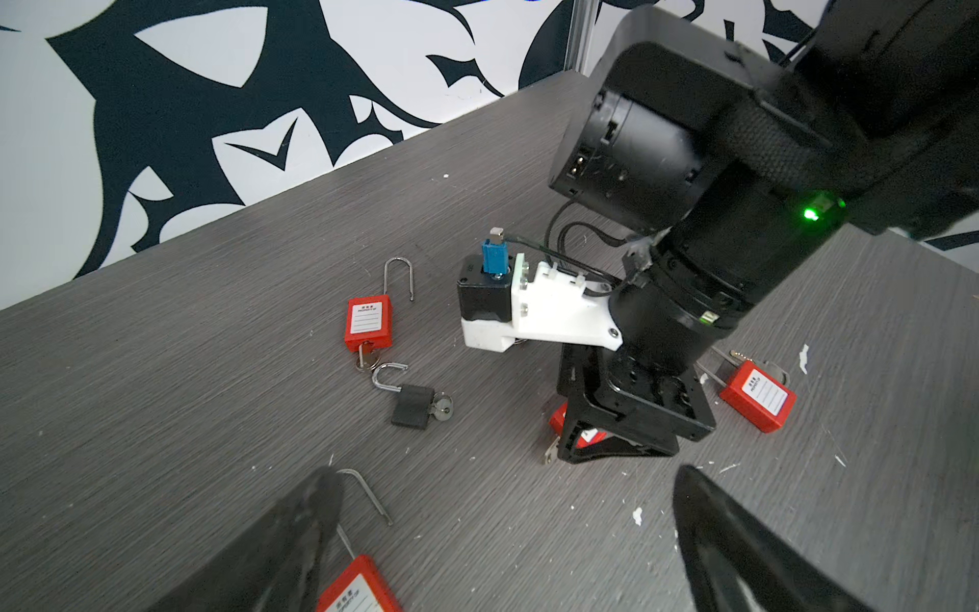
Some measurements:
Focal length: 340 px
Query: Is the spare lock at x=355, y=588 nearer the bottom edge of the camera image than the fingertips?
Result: Yes.
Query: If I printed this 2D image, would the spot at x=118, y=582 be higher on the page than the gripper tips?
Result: No.
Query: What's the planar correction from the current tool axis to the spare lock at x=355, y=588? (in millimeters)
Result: It's 91 mm to the left and 163 mm down in the gripper's frame.
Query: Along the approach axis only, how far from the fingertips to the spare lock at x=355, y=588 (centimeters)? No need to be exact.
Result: 5 cm.
